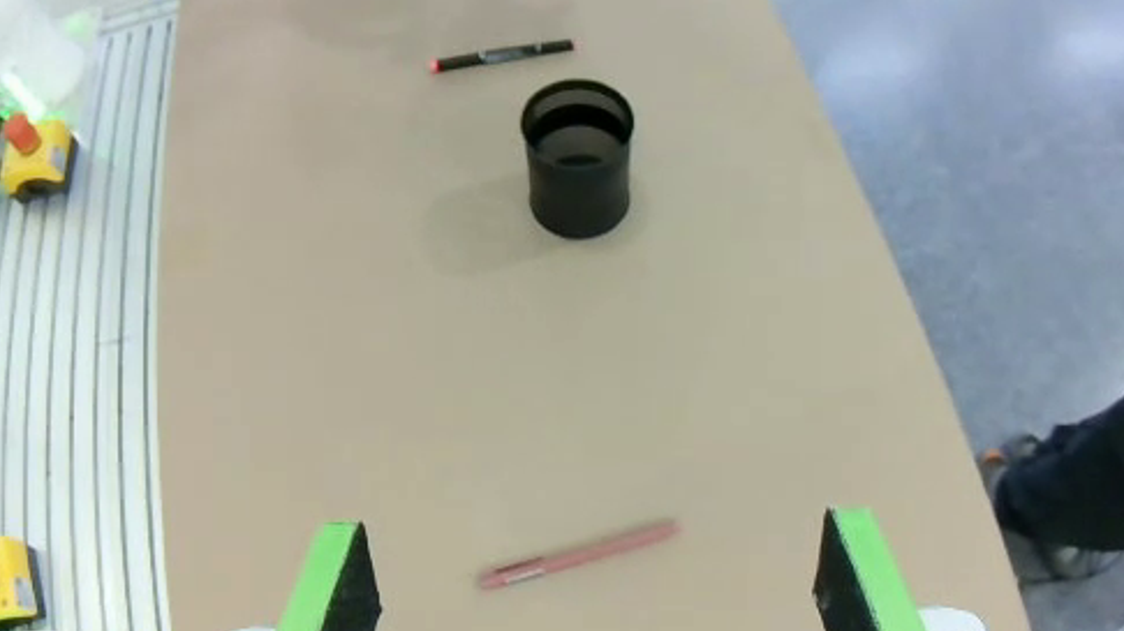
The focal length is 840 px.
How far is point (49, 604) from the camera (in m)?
0.650
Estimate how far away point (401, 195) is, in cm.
68.7
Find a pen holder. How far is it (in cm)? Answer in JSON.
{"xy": [574, 121], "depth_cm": 62.9}
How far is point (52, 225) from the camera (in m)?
0.843
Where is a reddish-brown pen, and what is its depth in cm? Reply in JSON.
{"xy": [653, 532], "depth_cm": 55.7}
